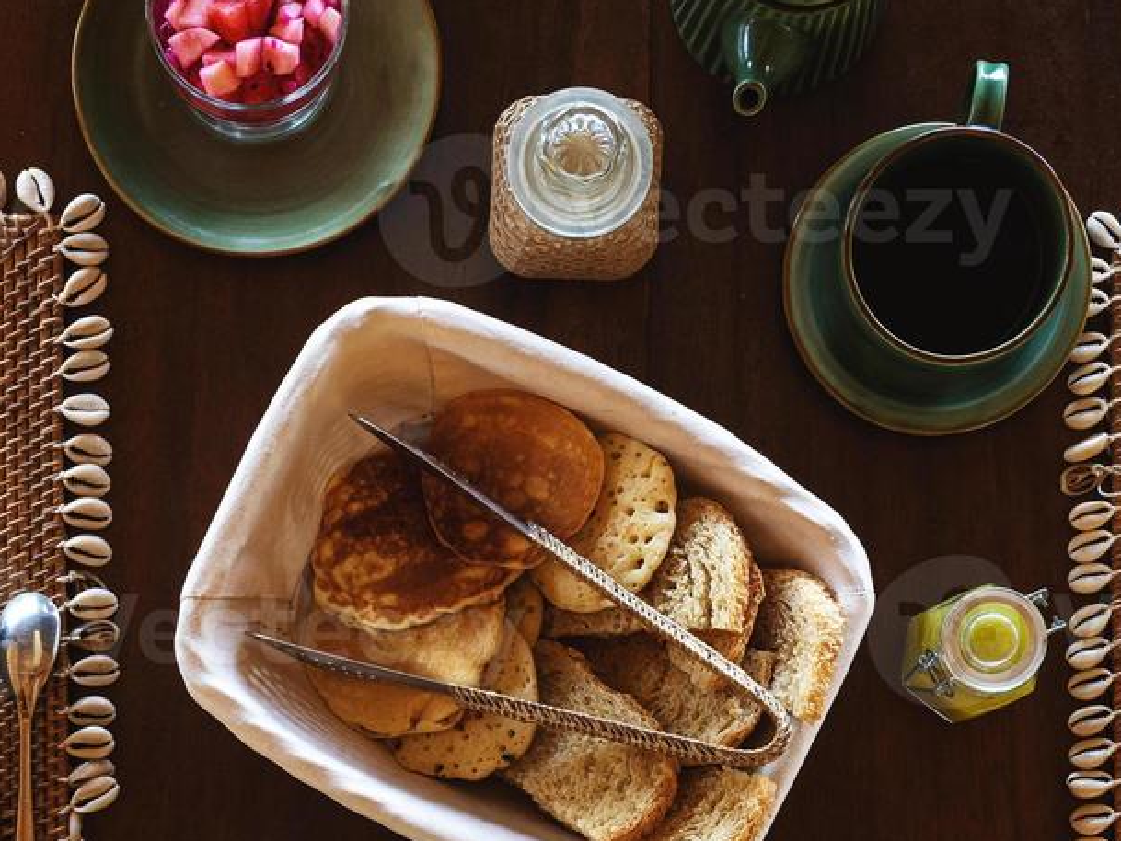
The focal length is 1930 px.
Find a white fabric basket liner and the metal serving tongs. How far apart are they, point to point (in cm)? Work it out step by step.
White fabric basket liner: pixel (288, 519), depth: about 77.0 cm
Metal serving tongs: pixel (551, 709), depth: about 73.7 cm
Gap across the image: about 12.9 cm
Depth gap = 77.0 - 73.7 = 3.3 cm
Straight-line distance = sqrt(gap across the image^2 + depth gap^2) = sqrt(12.9^2 + 3.3^2) = 13.3 cm
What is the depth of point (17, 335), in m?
0.850
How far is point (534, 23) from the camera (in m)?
0.867
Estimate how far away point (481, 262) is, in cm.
85.9
